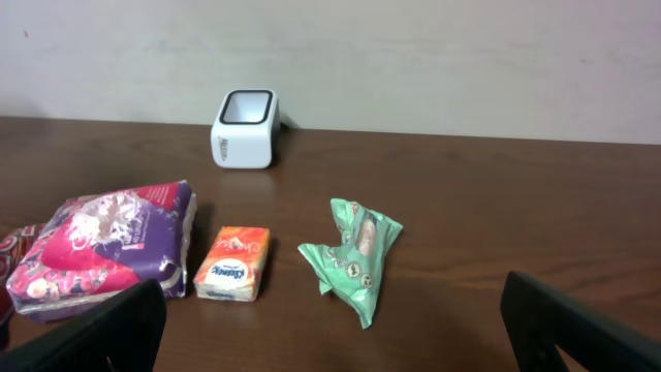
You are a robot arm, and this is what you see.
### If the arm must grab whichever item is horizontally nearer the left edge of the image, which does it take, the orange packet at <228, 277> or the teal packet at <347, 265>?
the orange packet

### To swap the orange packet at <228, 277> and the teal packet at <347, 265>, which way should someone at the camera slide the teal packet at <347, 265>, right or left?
left

